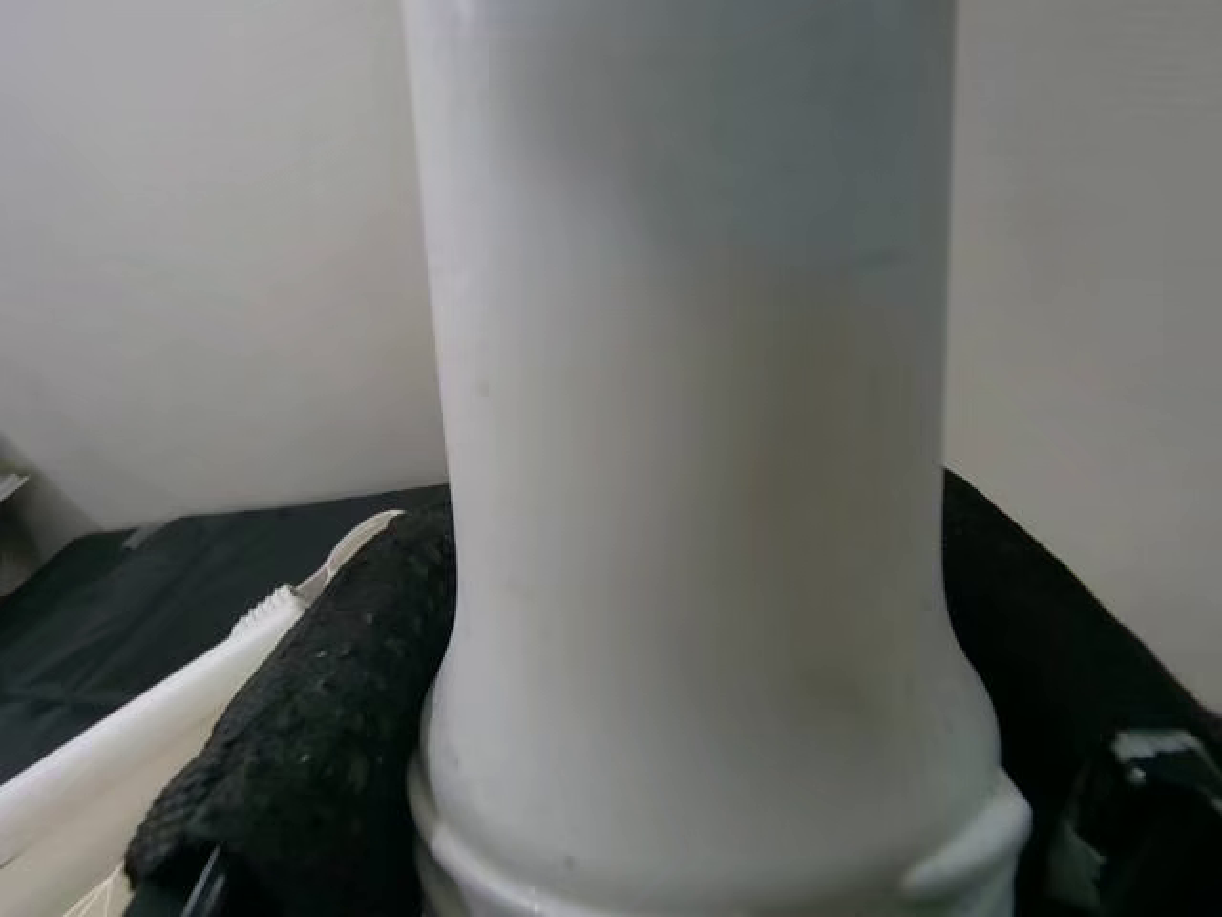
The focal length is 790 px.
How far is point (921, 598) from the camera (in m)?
0.062
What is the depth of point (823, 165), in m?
0.061
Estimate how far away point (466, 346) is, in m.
0.060
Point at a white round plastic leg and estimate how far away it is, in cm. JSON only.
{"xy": [711, 705], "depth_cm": 5.6}
